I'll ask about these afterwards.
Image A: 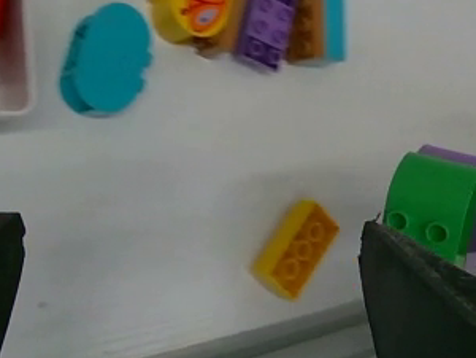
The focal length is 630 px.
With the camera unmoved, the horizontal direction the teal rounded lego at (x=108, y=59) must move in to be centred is right.
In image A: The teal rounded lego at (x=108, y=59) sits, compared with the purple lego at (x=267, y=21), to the left in the photo.
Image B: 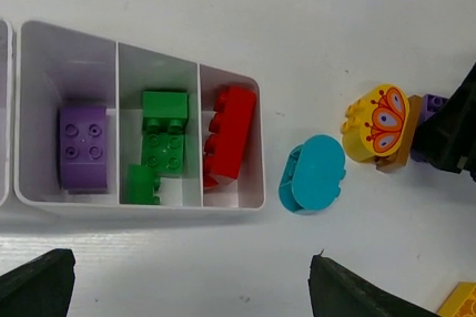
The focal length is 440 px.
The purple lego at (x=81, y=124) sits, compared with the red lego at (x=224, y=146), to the left in the photo.
